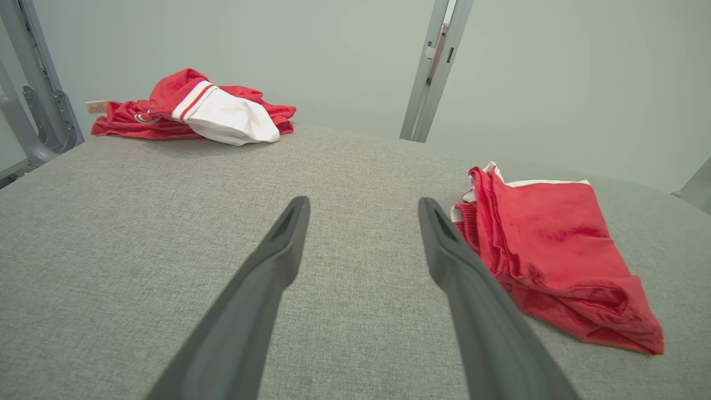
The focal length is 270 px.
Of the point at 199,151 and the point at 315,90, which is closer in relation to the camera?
the point at 199,151

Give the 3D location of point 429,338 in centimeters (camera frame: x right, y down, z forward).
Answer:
(5.2, 10.1, 18.5)

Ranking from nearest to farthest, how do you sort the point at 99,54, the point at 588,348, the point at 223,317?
the point at 223,317 < the point at 588,348 < the point at 99,54

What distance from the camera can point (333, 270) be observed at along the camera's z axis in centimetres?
21.4

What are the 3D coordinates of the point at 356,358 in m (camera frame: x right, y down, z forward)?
(0.001, 0.105, 0.170)

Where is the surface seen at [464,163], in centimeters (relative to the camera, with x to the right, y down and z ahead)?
(17.0, -4.4, 41.7)

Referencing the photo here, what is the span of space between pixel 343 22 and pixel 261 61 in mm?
228

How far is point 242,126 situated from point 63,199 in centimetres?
18.0

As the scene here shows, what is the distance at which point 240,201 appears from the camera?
26.1 centimetres

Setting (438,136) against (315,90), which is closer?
(315,90)

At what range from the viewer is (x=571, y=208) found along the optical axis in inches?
9.79

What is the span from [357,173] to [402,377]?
0.711 feet

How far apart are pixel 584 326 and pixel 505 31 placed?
67.4 centimetres

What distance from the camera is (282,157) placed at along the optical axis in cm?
33.7

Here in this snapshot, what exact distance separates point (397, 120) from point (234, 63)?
456mm

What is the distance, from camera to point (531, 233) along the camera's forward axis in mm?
215

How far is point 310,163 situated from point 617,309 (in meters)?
0.307

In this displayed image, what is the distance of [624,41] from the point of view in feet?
2.047

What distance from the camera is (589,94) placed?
69.8 centimetres

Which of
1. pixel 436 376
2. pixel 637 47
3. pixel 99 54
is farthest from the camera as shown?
pixel 99 54

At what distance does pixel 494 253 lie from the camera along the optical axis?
0.203 metres

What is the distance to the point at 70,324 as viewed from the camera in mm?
158

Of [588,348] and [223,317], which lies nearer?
[223,317]
